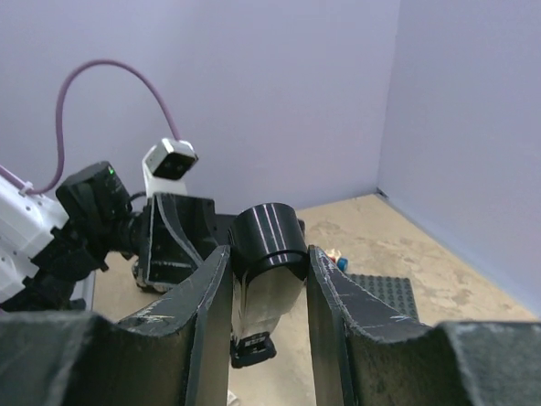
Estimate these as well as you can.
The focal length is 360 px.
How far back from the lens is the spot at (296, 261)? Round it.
0.12m
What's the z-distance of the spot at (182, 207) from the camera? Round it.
0.42m
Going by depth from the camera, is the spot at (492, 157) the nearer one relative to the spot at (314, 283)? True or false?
false
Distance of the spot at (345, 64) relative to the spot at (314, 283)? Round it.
0.81m
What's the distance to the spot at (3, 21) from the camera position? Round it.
0.59m
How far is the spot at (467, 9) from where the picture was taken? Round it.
0.65m
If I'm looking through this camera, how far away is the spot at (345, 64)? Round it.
0.83m
